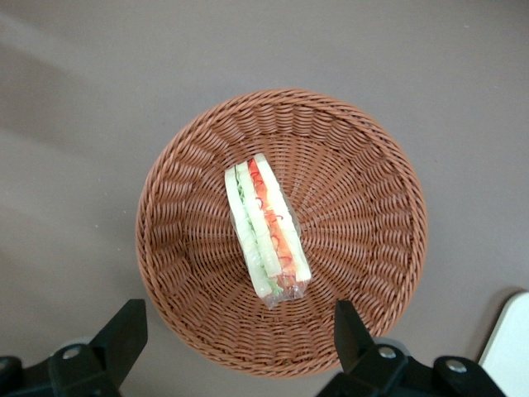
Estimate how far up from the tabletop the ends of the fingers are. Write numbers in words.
Twenty-one centimetres
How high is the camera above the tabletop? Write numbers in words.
Thirty-seven centimetres
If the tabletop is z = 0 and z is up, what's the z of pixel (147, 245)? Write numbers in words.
Five centimetres
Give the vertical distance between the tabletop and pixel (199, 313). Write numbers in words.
Three centimetres
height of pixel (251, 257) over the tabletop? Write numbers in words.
Eleven centimetres
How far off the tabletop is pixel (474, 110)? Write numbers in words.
Zero centimetres
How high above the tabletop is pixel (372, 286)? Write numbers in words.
Three centimetres
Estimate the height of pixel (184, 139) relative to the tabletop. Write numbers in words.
Five centimetres
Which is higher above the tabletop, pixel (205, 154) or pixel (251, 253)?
Pixel (251, 253)
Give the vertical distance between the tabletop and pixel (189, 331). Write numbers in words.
Five centimetres
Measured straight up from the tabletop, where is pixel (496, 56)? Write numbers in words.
Zero centimetres
